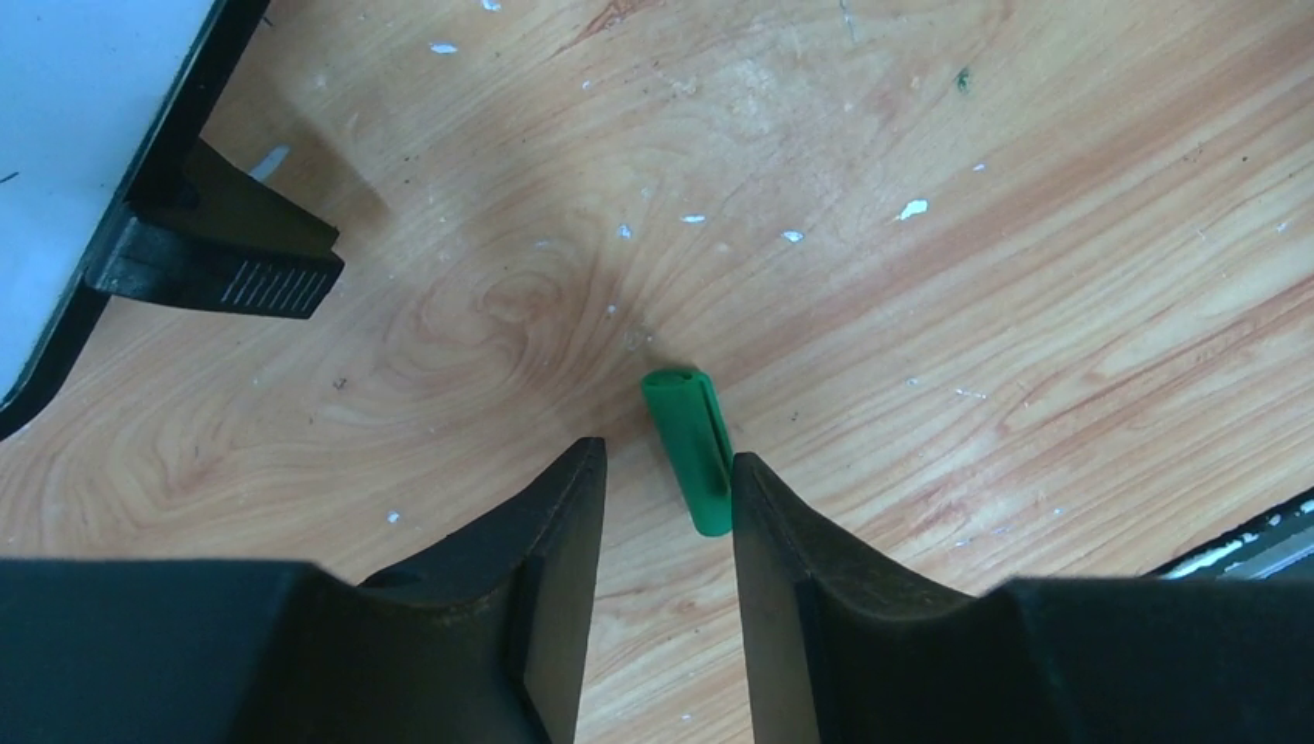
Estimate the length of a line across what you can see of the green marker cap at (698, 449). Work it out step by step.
Physical span: about 1.4 cm
Opposite edges: (669, 460), (729, 438)
Apparent span = sqrt((729 - 669)^2 + (460 - 438)^2) = 64 px
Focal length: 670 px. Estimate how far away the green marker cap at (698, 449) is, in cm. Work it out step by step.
Depth = focal length * physical span / apparent span = 670 * 1.4 / 64 = 14.7 cm
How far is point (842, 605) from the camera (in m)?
0.06
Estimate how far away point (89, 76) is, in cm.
8.1
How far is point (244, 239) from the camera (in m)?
0.10
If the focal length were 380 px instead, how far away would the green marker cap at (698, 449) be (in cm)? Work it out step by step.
Depth = focal length * physical span / apparent span = 380 * 1.4 / 64 = 8.3 cm
